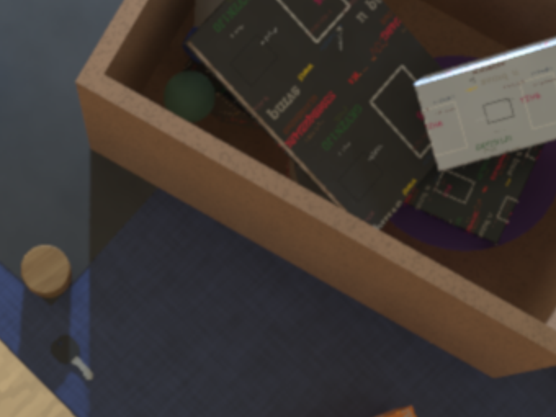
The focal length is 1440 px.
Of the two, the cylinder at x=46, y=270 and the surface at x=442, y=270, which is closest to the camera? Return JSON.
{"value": "surface at x=442, y=270"}

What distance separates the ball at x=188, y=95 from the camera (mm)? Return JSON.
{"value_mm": 1099}

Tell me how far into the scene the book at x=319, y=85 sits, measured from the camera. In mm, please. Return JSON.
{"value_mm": 1060}

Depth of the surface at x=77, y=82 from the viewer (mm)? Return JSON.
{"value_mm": 978}

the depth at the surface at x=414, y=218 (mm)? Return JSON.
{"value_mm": 1151}

